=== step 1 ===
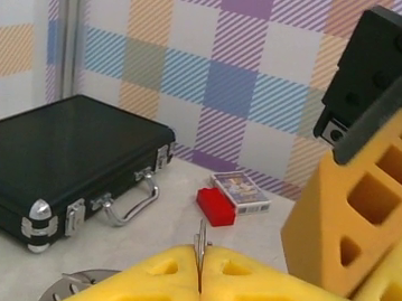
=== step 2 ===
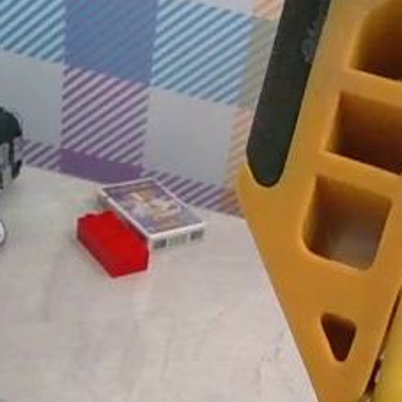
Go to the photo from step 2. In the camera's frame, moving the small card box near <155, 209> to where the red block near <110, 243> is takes 0.025 meters to the left, 0.034 meters down and 0.053 meters back.
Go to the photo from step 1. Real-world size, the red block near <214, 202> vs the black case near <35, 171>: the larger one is the black case.
